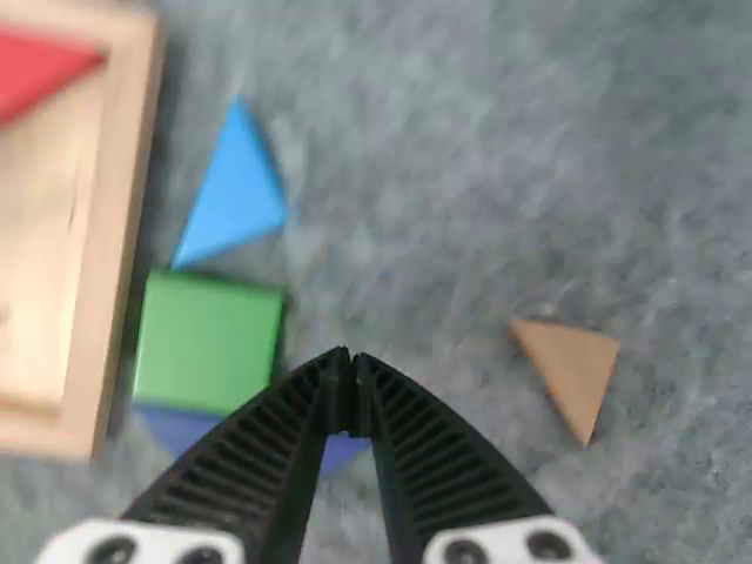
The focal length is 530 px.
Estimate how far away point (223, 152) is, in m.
0.139
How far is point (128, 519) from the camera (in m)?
0.078
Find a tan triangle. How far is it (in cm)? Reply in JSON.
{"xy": [570, 368], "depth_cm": 15.9}
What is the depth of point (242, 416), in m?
0.101
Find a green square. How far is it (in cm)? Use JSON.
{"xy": [206, 341], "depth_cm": 14.6}
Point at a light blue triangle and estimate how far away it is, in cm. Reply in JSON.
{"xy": [236, 194], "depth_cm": 14.1}
